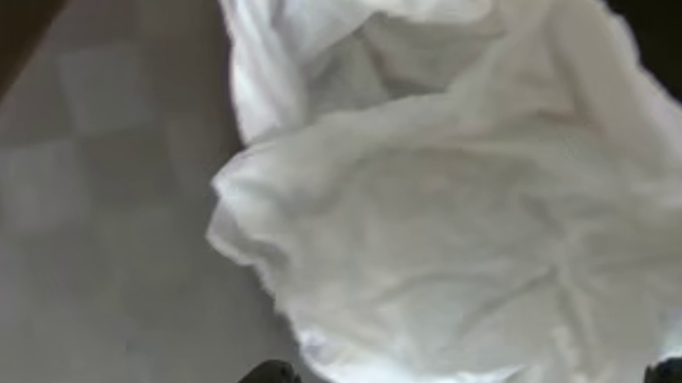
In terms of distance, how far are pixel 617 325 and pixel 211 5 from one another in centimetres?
7.7

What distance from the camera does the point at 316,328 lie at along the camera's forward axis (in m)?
0.114

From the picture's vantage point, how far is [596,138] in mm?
105

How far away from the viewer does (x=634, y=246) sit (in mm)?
105

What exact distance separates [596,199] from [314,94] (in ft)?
0.143

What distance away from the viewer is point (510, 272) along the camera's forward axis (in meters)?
0.109

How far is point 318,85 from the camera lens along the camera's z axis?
0.111 metres

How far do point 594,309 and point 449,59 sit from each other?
42mm

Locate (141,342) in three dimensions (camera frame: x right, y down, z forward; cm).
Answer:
(-3.1, 2.4, 13.0)

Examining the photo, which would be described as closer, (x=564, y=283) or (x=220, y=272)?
(x=564, y=283)

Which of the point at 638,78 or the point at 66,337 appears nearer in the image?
the point at 638,78

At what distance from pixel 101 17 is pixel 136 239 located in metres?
0.034

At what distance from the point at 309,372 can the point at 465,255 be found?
0.038 meters

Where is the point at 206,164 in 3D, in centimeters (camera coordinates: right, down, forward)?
(-2.0, -0.4, 12.4)

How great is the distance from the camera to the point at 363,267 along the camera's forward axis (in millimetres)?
112

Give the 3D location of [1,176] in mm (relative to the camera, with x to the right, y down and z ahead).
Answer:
(-50, -3, 123)

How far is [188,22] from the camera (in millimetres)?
119

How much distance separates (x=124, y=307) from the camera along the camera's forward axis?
0.421 ft

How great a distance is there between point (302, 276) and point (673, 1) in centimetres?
7.7

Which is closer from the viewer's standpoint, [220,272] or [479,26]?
[479,26]

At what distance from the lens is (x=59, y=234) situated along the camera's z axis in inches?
4.93
